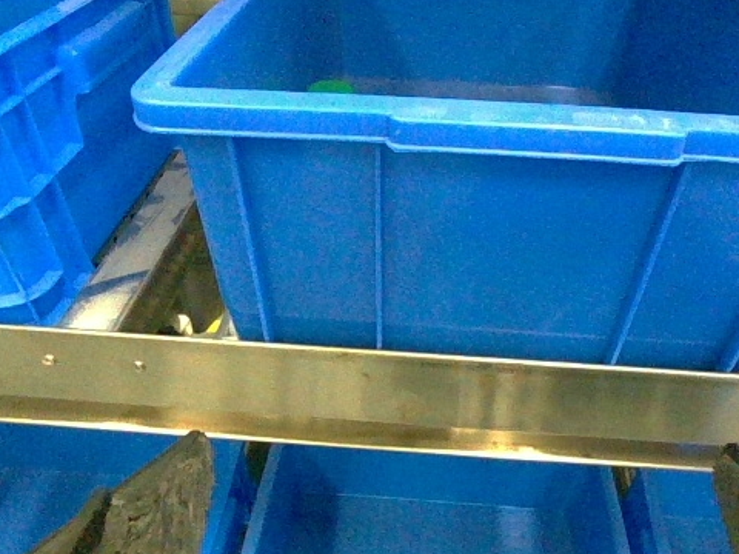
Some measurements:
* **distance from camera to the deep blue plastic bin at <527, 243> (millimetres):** 312
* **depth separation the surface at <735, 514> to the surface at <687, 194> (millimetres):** 191
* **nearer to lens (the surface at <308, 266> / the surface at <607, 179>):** surface at <607, 179>
